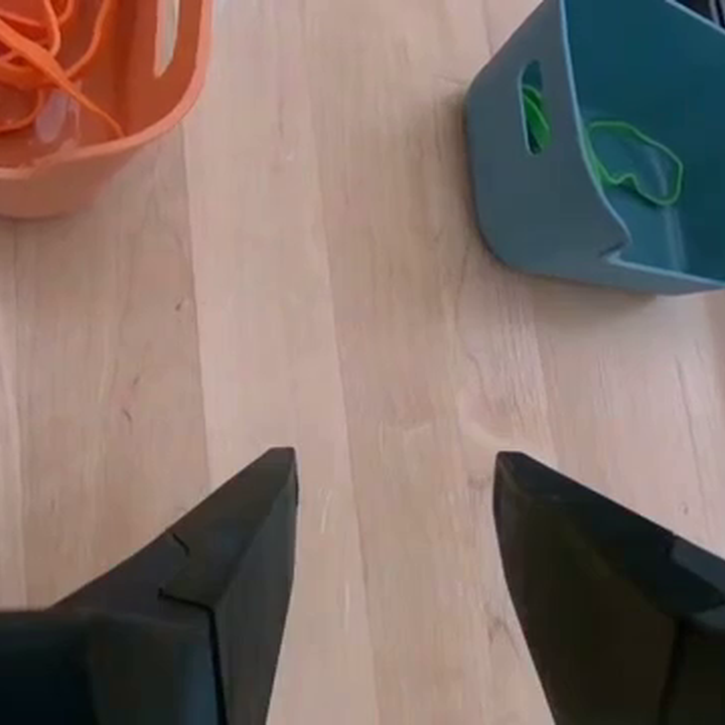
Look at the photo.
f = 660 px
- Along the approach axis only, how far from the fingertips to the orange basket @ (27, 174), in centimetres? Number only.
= 3.7
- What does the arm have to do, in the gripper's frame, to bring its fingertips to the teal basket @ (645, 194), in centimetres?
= right by 13.5, up by 2.3 and forward by 22.5
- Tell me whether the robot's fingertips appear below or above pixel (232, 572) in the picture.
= above
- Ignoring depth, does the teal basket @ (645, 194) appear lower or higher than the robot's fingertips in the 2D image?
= higher
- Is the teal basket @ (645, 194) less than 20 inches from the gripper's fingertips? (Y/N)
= Y
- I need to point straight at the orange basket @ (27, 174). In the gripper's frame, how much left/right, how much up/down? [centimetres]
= left by 7.2 and up by 4.6
